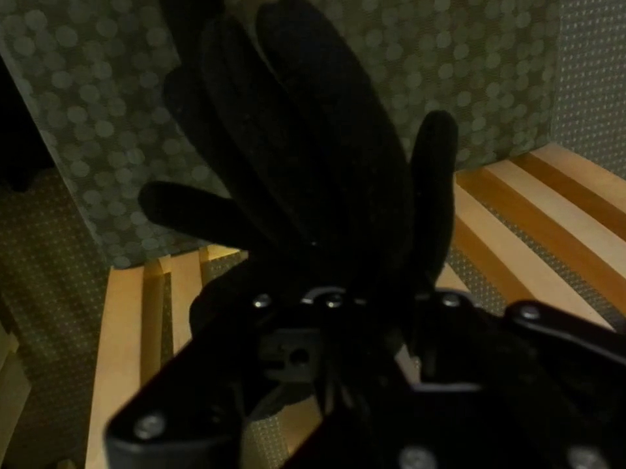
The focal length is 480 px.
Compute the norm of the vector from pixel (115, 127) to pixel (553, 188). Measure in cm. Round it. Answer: approximately 38 cm
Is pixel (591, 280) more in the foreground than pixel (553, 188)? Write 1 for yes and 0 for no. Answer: 1
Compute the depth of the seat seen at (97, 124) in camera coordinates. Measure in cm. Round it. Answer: approximately 36 cm
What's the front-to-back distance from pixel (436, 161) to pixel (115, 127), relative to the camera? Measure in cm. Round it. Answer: approximately 20 cm
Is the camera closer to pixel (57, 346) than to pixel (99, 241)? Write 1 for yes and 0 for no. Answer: 0
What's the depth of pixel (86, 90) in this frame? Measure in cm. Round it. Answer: approximately 35 cm
